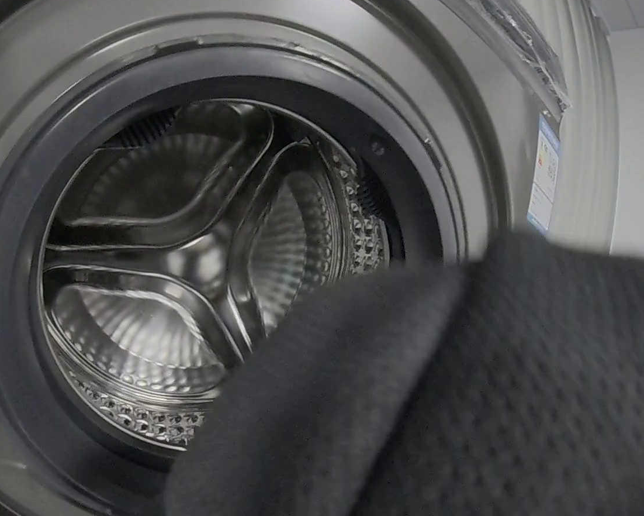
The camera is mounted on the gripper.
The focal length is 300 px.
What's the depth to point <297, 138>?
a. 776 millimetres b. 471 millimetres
b. 471 millimetres
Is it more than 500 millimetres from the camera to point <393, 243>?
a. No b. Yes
a. No
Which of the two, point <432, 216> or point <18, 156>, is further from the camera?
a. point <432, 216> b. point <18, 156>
a. point <432, 216>
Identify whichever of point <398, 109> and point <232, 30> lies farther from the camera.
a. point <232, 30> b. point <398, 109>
b. point <398, 109>
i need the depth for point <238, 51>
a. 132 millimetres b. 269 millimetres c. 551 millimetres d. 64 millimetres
a. 132 millimetres
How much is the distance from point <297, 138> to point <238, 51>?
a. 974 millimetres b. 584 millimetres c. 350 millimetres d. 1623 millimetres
c. 350 millimetres
